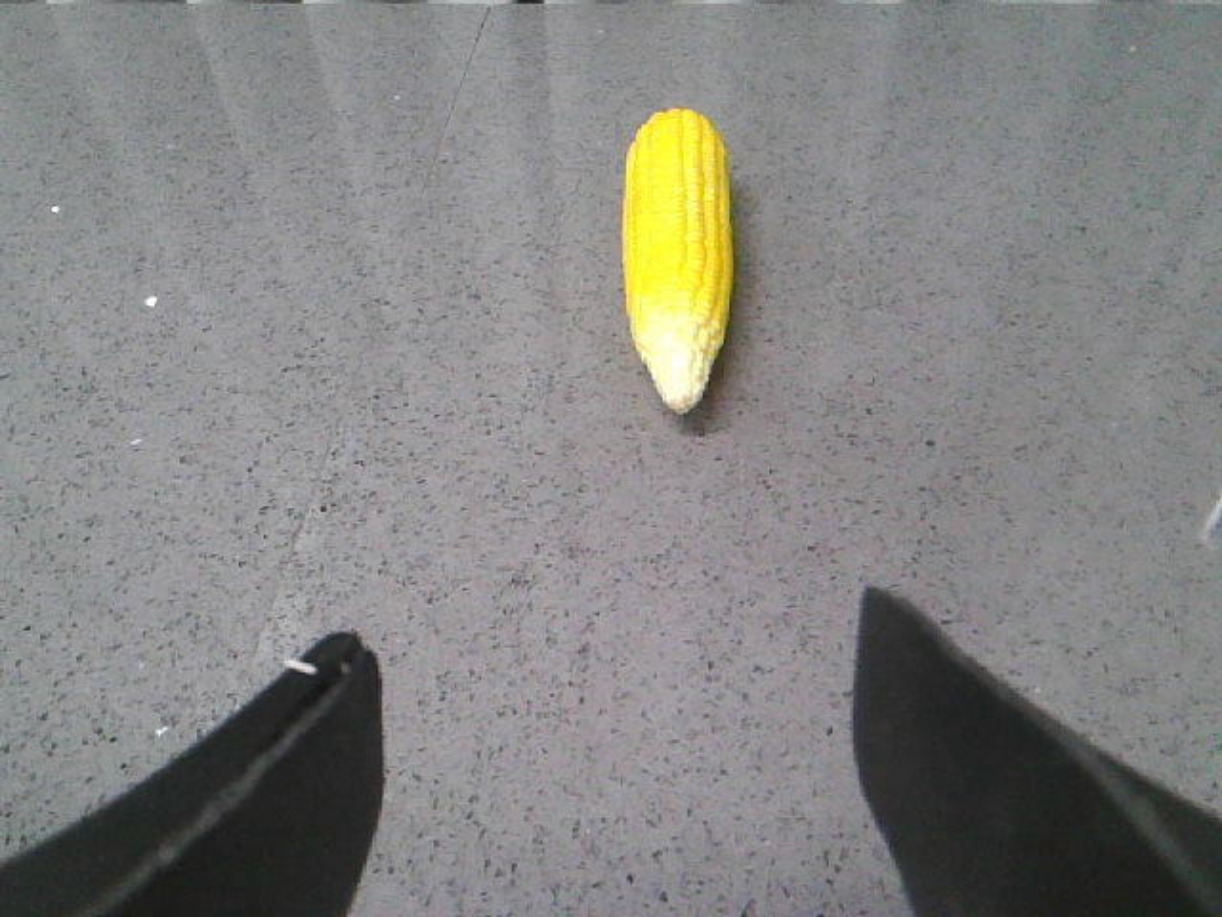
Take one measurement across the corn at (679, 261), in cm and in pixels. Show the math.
Actual span ≈ 4.5 cm
Edge pixels: (625, 261), (732, 261)
Span in the image = 732 - 625 = 107 px
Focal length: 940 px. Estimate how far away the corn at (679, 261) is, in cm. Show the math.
Depth = focal length * actual span / span in the image = 940 * 4.5 / 107 = 39.5 cm
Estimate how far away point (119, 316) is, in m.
0.430
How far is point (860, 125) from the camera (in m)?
0.535
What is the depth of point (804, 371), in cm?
39.7
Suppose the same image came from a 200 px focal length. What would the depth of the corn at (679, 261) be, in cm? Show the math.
Depth = focal length * actual span / span in the image = 200 * 4.5 / 107 = 8.4 cm
